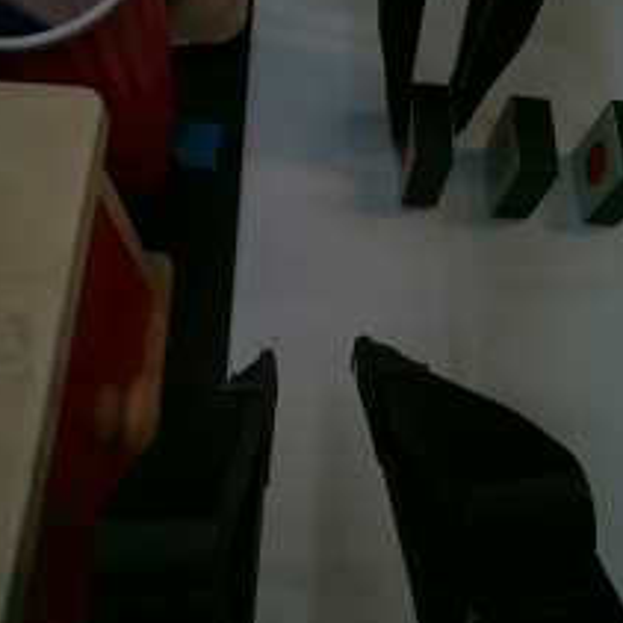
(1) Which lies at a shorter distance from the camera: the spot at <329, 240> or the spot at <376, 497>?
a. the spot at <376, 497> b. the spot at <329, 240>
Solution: a
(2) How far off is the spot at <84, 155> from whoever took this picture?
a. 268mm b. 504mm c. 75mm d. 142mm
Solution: d
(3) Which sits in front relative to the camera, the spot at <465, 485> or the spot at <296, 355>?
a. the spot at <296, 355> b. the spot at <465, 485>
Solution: b
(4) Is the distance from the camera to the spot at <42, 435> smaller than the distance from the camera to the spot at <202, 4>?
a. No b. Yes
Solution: b
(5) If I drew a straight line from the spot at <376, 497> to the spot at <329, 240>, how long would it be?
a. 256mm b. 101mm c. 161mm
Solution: b
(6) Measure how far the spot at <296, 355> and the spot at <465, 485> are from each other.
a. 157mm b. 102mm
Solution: a
